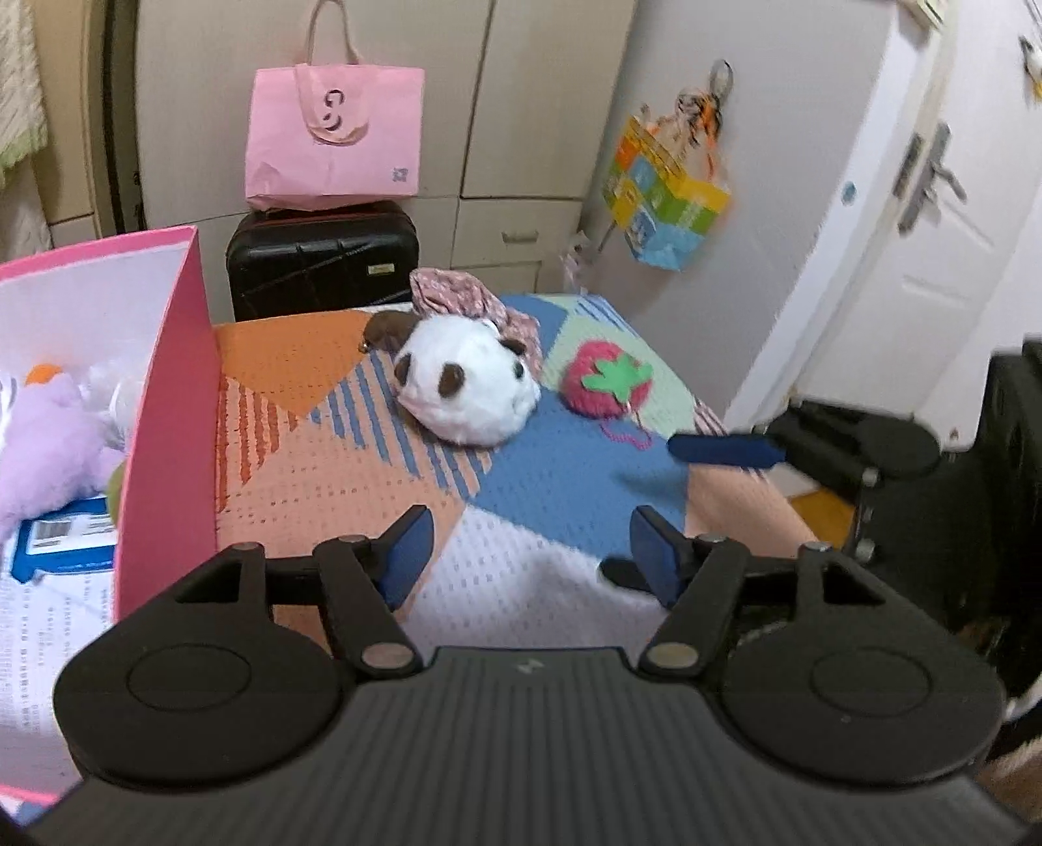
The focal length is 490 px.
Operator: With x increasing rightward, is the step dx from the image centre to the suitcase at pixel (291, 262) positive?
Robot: No
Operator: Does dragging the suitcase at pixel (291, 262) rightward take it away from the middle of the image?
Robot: No
